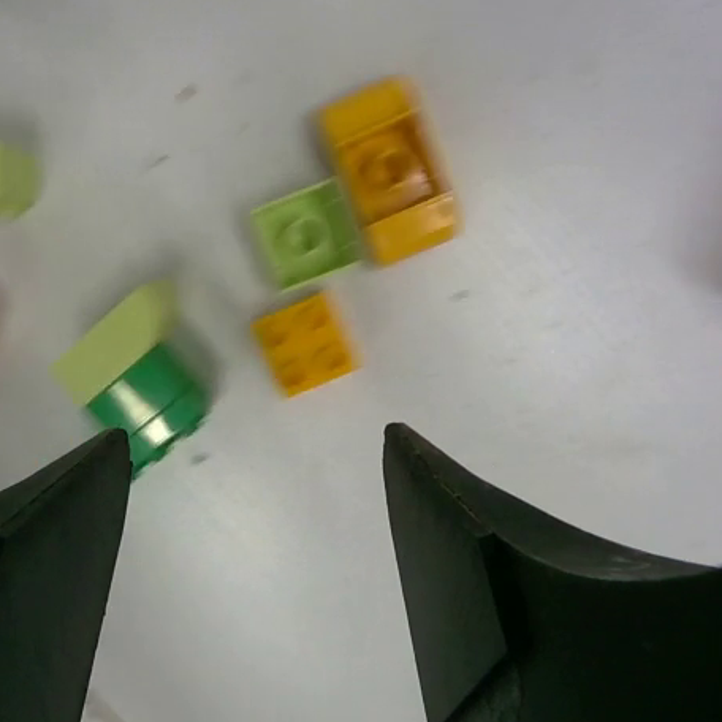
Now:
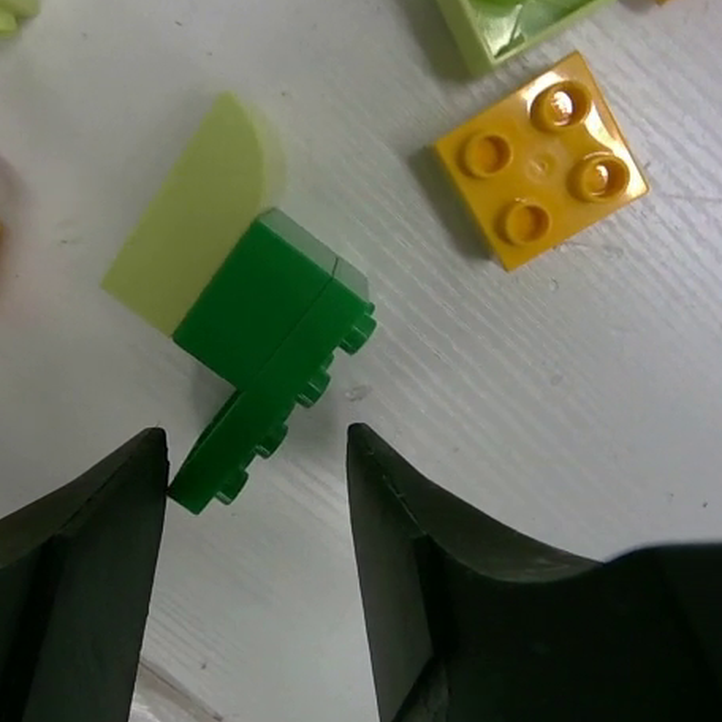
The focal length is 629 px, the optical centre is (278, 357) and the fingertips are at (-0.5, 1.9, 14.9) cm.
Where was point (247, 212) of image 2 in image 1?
[148, 343]
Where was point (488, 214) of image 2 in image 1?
[275, 366]
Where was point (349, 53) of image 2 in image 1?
[213, 263]
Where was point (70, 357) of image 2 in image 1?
[19, 411]
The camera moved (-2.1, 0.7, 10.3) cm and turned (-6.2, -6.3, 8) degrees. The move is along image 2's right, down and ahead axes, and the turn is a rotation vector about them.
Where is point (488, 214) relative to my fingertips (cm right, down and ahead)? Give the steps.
Same point in image 1: (275, 366)
Lens distortion: small
Without the rotation = (275, 366) rotated by (6.2, 6.3, -8) degrees = (341, 293)
Parallax in x = 341 − 488 = -147 px
Pixels from centre = 341 − 278 = 63 px
Depth = (focal length × move right − pixels from centre × move ahead) / parallax = (629 × (-2.1) − 63 × 10.3) / (-147) = (-1320.9 − 648.9) / (-147) = -1969.8 / (-147) = 13.4 cm
Right of the camera = (x − centre x) × depth / focal length = (488 − 278) × 13.4 / 629 = 4.5 cm
Down from the camera = (y − centre y) × depth / focal length = (214 − 357) × 13.4 / 629 = -3.0 cm
Offset = (right, down, depth) − fingertips = (4.5, -3.0, 13.4) − (-0.5, 1.9, 14.9) = (5.0, -4.9, -1.5) cm
Would closing now pinch that exact spot? no
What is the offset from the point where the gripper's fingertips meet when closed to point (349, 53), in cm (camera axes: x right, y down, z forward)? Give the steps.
Same point in image 1: (213, 263)
Lens distortion: small
Without the rotation = (213, 263) rotated by (6.2, 6.3, -8) degrees = (264, 198)
Parallax in y = 198 − 53 = 145 px
Pixels from centre = 198 − 357 = -159 px
Depth = (focal length × move down − pixels from centre × move ahead) / parallax = (629 × 0.7 − (-159) × 10.3) / 145 = (440.3 − (-1637.7)) / 145 = 2078 / 145 = 14.3 cm
Right of the camera = (x − centre x) × depth / focal length = (349 − 278) × 14.3 / 629 = 1.6 cm
Down from the camera = (y − centre y) × depth / focal length = (53 − 357) × 14.3 / 629 = -6.9 cm
Offset = (right, down, depth) − fingertips = (1.6, -6.9, 14.3) − (-0.5, 1.9, 14.9) = (2.1, -8.8, -0.6) cm
Would closing now pinch that exact spot? no
